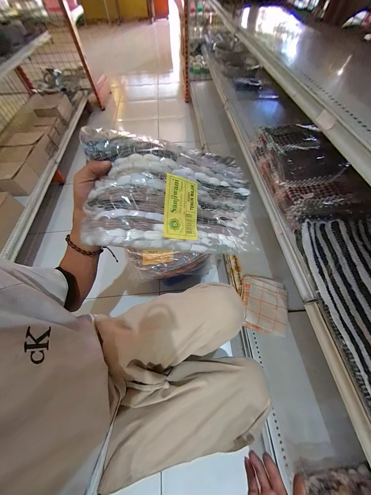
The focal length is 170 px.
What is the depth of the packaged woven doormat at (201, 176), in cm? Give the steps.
Edge pixels: (87, 196), (249, 195)
Physical size ≈ 28.3 cm
Size in the image = √((249 − 87)² + (196 − 195)²) = 162 px
Distance from the camera = focal length × physical size ÷ size in the image = 170 × 28.3 ÷ 162 = 29.7 cm
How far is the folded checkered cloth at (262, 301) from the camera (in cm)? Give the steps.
Edge pixels: (265, 277), (265, 333)
Physical size ≈ 18.4 cm
Size in the image = 333 − 277 = 56 px
Distance from the camera = focal length × physical size ÷ size in the image = 170 × 18.4 ÷ 56 = 55.9 cm
